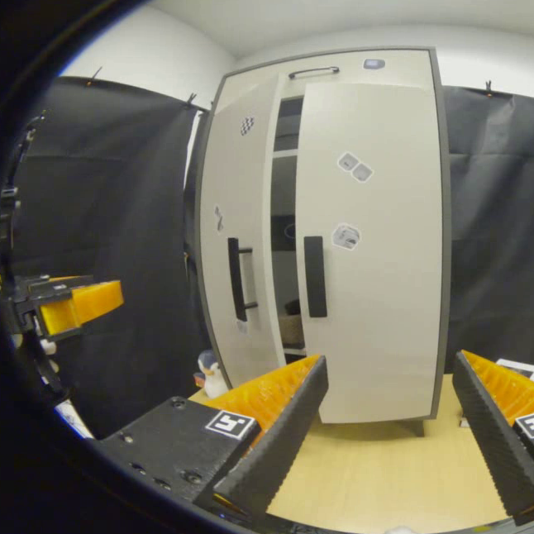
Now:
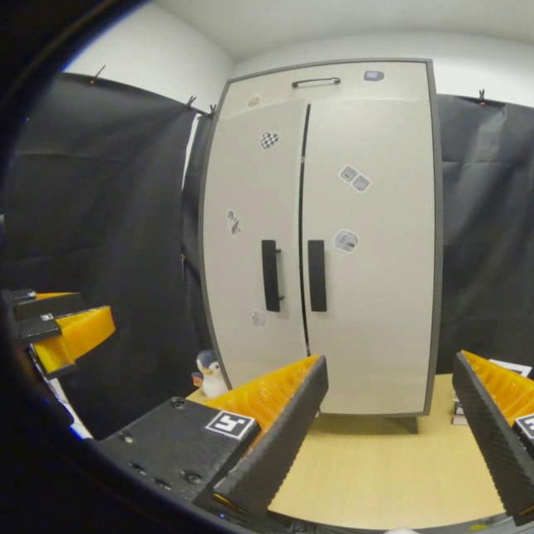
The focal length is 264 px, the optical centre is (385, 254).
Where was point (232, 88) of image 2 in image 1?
[228, 82]
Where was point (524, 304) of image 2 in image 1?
out of view
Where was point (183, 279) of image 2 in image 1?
[186, 278]
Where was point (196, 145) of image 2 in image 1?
[197, 143]
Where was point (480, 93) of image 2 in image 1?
[487, 85]
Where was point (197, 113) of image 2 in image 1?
[198, 110]
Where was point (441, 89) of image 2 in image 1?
[446, 81]
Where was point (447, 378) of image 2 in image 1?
[449, 378]
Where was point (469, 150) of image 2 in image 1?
[477, 141]
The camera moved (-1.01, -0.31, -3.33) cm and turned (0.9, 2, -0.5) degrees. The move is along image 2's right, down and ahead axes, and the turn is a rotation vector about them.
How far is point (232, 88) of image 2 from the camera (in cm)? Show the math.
In image 1: (228, 82)
Lens distortion: too large to triangulate
Depth by eye ≈ 44.8 cm
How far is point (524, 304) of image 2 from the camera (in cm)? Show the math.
In image 1: out of view, so can't triangulate
Depth by eye ≈ 104.6 cm
